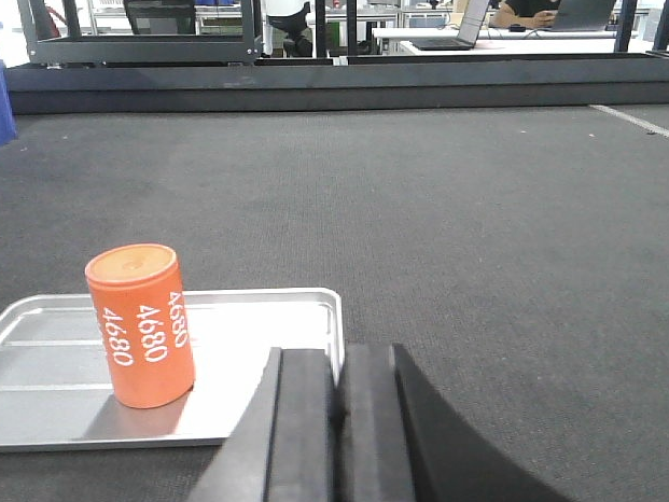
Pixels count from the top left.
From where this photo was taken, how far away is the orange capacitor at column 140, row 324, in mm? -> ~275 millimetres
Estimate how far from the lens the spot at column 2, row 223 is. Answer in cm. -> ~53.4 centimetres
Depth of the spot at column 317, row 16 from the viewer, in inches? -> ~76.2 inches
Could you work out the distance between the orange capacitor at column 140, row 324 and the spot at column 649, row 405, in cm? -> ~27.8 centimetres
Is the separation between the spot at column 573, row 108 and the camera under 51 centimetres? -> no
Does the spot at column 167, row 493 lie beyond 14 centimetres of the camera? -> yes
